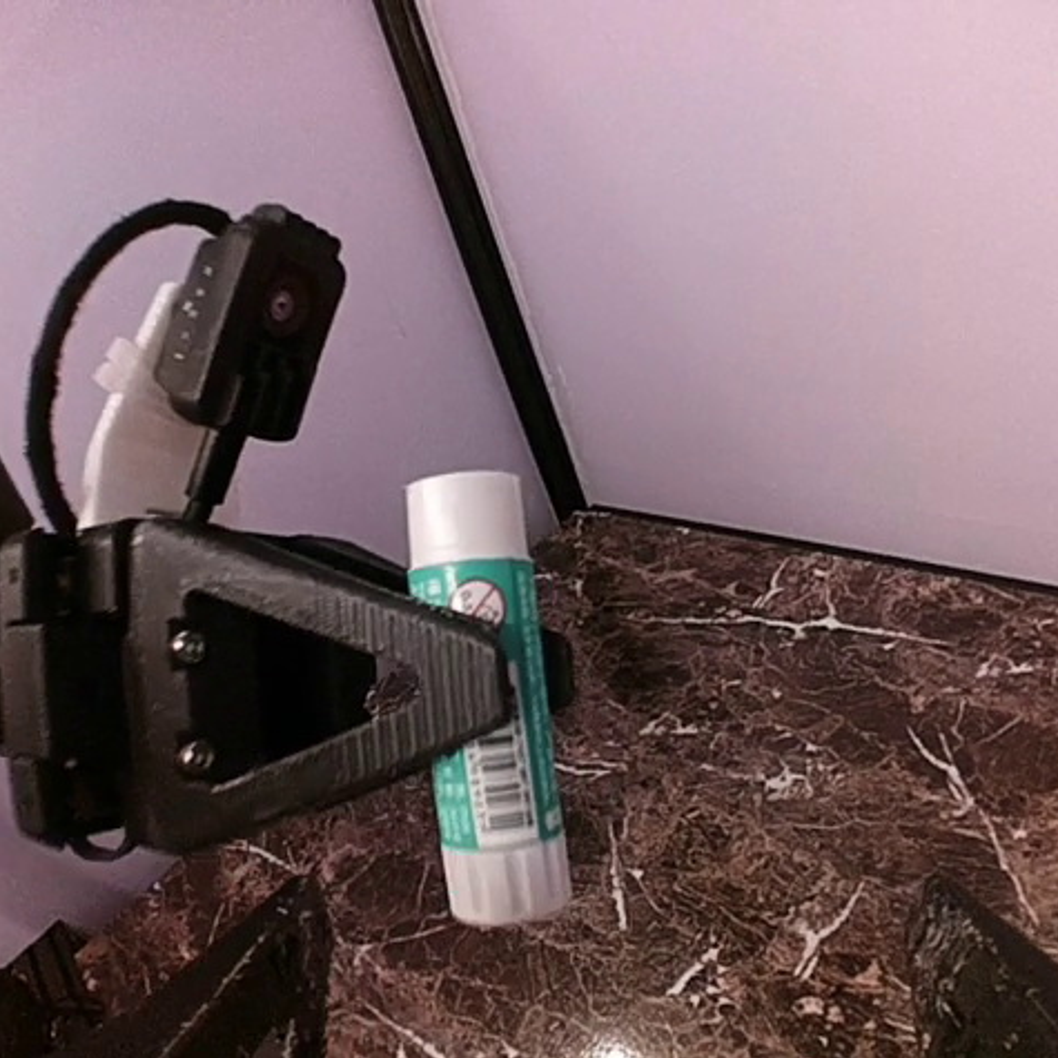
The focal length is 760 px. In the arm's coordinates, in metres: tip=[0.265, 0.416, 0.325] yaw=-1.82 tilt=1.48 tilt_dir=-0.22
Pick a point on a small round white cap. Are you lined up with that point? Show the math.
Small round white cap: pixel (466, 513)
Where the gripper would land, going straight down: below the image
Error right in the image ≈ -0.018 m
Error up in the image ≈ 0.060 m
Image right, in the arm's axes = (cos(yaw), sin(yaw)) = (cos(-1.82), sin(-1.82)) = (-0.247, -0.969)
Image up, in the arm's axes = (-sin(yaw), cos(yaw)) = (0.969, -0.247)
Move = error right × image right + error up × image up = -0.018 × (-0.247, -0.969) + 0.060 × (0.969, -0.247) = (0.063, 0.003) m
New position = tip + move = (0.265, 0.416) + (0.063, 0.003) = (0.328, 0.419) m
Distance to move = √(0.063² + 0.003²) = 0.063 m
Lined up (within 0.02 m)? 0.063 ≥ 0.02, so no
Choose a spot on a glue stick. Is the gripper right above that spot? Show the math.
Glue stick: pixel (495, 789)
Where the gripper would land, going straight down: below the image
Error right in the image ≈ -0.021 m
Error up in the image ≈ 0.030 m
Image right, in the arm's axes = (cos(yaw), sin(yaw)) = (cos(-1.82), sin(-1.82)) = (-0.247, -0.969)
Image up, in the arm's axes = (-sin(yaw), cos(yaw)) = (0.969, -0.247)
Move = error right × image right + error up × image up = -0.021 × (-0.247, -0.969) + 0.030 × (0.969, -0.247) = (0.034, 0.013) m
New position = tip + move = (0.265, 0.416) + (0.034, 0.013) = (0.299, 0.429) m
Distance to move = √(0.034² + 0.013²) = 0.036 m
Lined up (within 0.02 m)? 0.036 ≥ 0.02, so no
